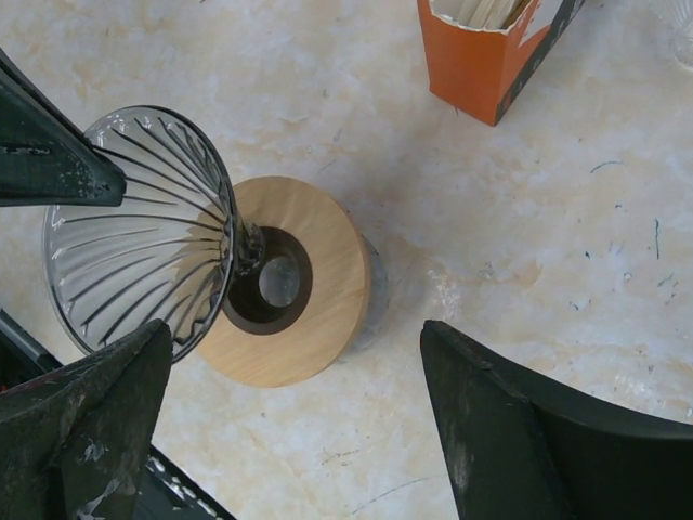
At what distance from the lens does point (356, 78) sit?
373mm

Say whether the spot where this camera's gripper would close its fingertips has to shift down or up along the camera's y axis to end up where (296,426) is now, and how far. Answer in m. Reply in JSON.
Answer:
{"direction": "down", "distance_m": 0.108}

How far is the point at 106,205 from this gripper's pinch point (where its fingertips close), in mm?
121

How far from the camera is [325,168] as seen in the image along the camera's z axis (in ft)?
1.227

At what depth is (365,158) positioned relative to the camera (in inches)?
14.34

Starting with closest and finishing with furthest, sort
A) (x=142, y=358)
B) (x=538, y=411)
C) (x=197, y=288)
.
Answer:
(x=538, y=411), (x=142, y=358), (x=197, y=288)

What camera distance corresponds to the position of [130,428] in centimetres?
10.9

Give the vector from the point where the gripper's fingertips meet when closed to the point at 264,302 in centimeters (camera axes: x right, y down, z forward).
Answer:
(-3.5, 0.5, 13.6)

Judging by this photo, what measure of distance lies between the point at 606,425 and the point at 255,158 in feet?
1.187

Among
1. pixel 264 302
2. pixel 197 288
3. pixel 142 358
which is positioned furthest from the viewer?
pixel 264 302

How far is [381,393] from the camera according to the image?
343 millimetres

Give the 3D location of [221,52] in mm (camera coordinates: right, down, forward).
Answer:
(-114, -188, 416)

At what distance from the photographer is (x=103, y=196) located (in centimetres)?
20.4

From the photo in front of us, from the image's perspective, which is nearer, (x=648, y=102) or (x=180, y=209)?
(x=180, y=209)

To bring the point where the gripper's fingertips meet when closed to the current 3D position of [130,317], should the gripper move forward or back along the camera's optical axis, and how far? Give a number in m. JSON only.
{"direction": "forward", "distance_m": 0.066}

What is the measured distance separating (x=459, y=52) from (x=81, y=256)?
21.8 cm

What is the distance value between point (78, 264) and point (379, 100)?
250 mm

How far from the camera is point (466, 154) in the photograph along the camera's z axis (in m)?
0.341

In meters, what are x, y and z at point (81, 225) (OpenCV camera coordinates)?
(-0.125, -0.016, 0.212)

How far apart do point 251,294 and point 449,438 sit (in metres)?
0.181

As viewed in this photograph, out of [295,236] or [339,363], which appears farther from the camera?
[339,363]

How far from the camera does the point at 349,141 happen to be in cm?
37.0

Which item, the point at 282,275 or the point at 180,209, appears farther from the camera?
the point at 282,275

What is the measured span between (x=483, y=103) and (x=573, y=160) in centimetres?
7.2

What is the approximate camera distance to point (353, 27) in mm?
378

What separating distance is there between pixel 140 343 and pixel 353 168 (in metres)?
0.273

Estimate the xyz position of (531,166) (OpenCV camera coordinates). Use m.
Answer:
(0.124, -0.063, 0.327)
